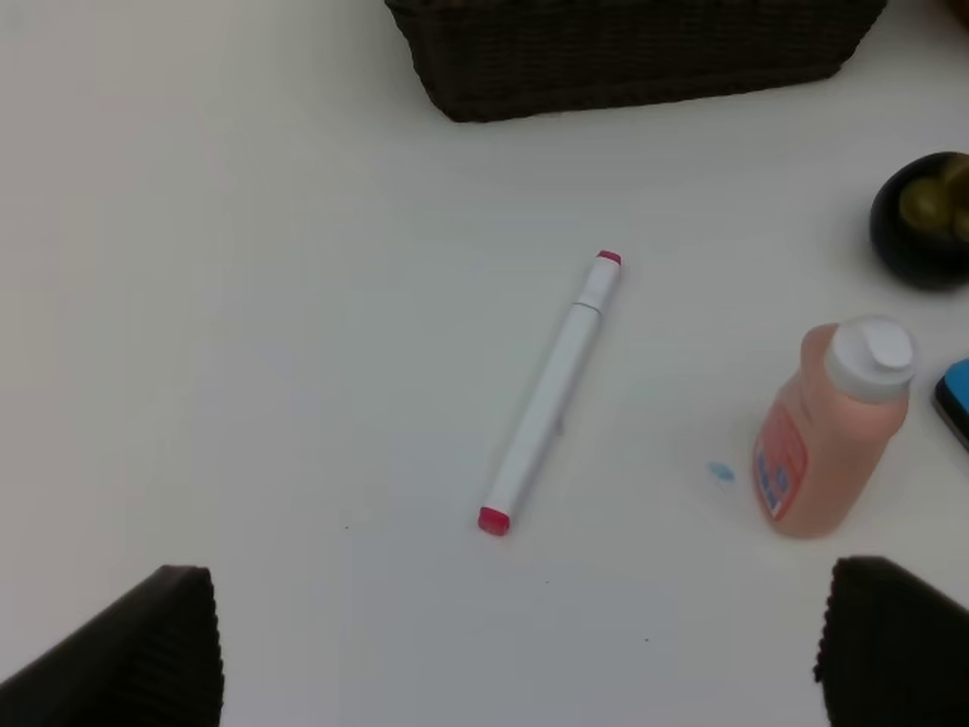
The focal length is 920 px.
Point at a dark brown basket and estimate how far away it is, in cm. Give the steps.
Location: (636, 68)
Endpoints: (414, 61), (845, 61)
Span in the image = 845 - 414 = 431 px
Actual span ~ 23.3 cm
Distance from the camera = focal length * actual span / span in the image = 920 * 23.3 / 431 = 49.7 cm
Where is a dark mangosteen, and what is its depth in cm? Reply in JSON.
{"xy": [924, 217], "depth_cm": 41.2}
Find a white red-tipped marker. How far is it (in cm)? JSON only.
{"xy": [554, 394], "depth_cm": 39.4}
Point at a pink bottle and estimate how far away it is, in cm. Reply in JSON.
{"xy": [824, 439], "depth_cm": 32.0}
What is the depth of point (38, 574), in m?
0.36
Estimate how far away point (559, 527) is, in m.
0.37
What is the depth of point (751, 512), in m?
0.37
